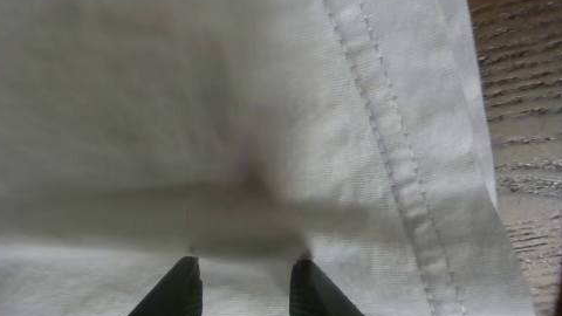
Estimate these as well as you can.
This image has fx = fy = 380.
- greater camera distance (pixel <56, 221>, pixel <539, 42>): pixel <56, 221>
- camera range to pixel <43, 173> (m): 0.102
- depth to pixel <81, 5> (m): 0.084
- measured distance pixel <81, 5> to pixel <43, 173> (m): 0.049
